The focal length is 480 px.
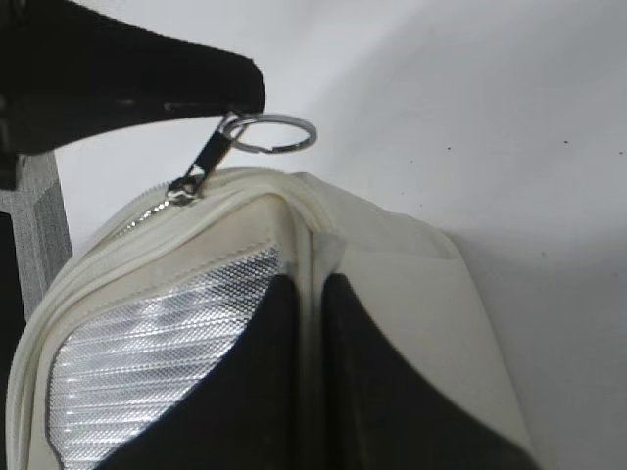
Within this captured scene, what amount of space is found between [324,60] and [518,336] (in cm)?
16.2

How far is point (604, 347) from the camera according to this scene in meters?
0.166

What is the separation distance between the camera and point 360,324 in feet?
0.305

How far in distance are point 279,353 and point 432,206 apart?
0.447ft

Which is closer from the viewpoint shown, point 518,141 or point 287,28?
point 518,141

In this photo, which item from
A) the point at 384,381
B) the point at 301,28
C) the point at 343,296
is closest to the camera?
the point at 384,381

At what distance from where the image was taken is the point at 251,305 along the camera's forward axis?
0.139 meters

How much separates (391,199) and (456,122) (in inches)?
1.67

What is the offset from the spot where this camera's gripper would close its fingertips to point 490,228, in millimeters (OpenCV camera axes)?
(70, -21, 69)

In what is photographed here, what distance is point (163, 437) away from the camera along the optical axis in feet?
0.201

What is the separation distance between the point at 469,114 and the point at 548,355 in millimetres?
99

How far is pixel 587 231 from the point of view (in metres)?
0.172

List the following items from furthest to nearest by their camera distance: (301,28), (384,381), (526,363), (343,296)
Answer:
1. (301,28)
2. (526,363)
3. (343,296)
4. (384,381)

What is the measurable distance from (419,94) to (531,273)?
3.58 inches

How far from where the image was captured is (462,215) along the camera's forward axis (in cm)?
19.7

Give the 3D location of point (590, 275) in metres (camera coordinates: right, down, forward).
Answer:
(0.096, 0.021, 0.170)

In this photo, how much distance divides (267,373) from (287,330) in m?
0.015

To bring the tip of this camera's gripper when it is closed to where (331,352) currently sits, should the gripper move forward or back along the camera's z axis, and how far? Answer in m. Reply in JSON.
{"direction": "back", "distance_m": 0.034}

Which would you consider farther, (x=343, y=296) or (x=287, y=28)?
(x=287, y=28)

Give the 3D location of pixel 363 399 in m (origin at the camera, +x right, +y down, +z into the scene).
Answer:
(0.007, 0.026, 0.070)

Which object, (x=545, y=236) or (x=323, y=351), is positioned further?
(x=545, y=236)

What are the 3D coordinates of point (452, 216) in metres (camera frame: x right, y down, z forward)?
(0.056, 0.000, 0.199)

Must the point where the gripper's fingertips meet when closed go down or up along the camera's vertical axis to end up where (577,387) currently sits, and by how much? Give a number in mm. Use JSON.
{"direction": "down", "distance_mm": 34}

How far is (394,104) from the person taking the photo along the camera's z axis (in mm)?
223

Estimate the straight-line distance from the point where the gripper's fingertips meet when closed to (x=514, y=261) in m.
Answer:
0.100

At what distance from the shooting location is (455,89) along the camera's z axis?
0.679 feet

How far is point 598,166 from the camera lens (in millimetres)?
173
